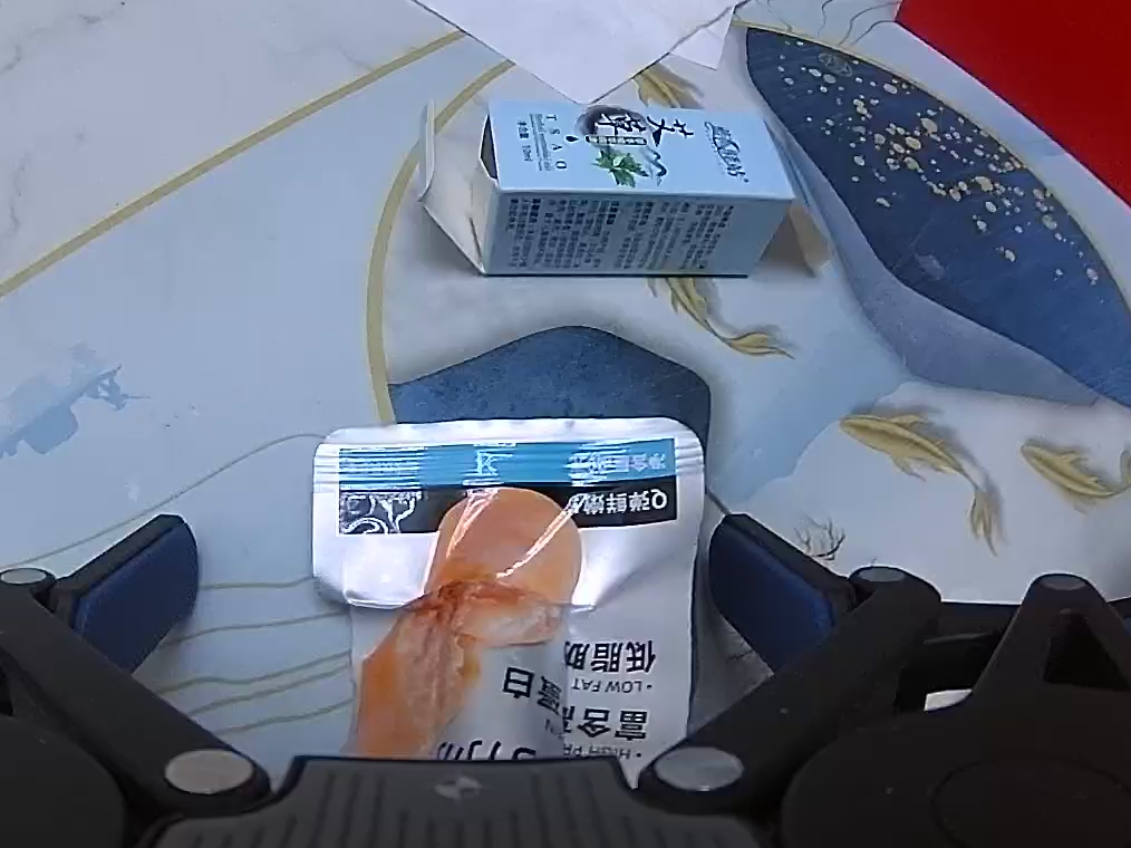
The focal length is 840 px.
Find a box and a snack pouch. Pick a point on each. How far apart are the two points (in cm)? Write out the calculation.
Box: at (566, 188), depth ≈ 17.6 cm
Snack pouch: at (510, 570), depth ≈ 14.4 cm
Gap across the image ≈ 7.4 cm
Depth gap = 17.6 - 14.4 = 3.2 cm
Total distance = sqrt(gap across the image^2 + depth gap^2) = sqrt(7.4^2 + 3.2^2) = 8.1 cm
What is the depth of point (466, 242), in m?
0.192
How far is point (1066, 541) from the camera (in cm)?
16.8
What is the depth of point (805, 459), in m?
0.178
